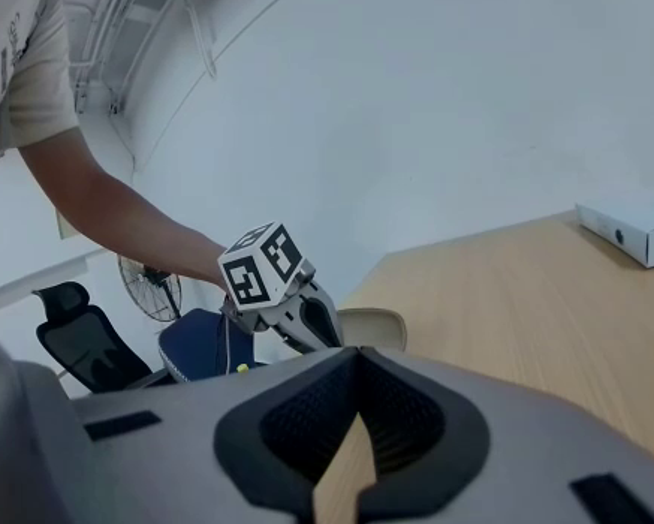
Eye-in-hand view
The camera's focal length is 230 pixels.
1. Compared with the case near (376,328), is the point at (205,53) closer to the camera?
No.
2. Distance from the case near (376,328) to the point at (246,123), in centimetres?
118.2 centimetres.
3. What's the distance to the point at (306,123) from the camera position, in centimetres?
86.5 centimetres.
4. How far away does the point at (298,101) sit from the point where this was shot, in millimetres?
845 millimetres.
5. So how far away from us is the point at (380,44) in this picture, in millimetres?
595 millimetres.
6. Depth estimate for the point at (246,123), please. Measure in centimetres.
103.2 centimetres.
